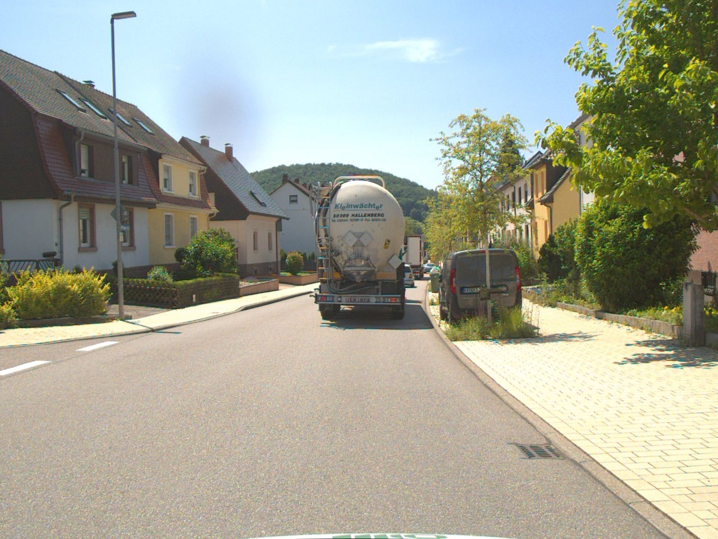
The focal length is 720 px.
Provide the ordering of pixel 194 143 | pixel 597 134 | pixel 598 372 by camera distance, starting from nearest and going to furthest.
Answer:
pixel 598 372, pixel 597 134, pixel 194 143

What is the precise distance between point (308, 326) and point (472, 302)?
181 inches

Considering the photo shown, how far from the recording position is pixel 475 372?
1097 cm

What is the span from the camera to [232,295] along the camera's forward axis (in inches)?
1279

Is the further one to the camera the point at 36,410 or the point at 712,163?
the point at 712,163

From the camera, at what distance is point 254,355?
42.1ft

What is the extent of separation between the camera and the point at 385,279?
1965 centimetres

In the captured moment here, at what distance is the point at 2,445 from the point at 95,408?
176 centimetres

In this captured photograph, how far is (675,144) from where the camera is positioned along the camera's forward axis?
46.9 feet

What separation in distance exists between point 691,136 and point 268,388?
29.0 ft

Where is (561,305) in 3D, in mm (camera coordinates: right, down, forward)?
(6297, 1063, 22659)

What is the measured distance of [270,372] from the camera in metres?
10.7

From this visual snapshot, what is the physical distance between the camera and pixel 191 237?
39894 mm

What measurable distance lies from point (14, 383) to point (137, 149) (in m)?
23.9

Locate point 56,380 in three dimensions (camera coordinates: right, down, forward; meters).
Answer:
(-4.13, 1.45, 9.86)

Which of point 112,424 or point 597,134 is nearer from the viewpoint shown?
point 112,424

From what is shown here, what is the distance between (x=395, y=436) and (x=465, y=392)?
261 cm

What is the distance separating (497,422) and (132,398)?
4.27 metres

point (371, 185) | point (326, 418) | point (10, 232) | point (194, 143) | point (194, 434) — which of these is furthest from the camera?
point (194, 143)

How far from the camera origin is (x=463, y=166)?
1554 cm

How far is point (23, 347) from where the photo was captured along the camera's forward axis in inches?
535

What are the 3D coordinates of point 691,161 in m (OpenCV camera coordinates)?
(6.00, -1.86, 13.13)

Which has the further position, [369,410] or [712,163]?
[712,163]
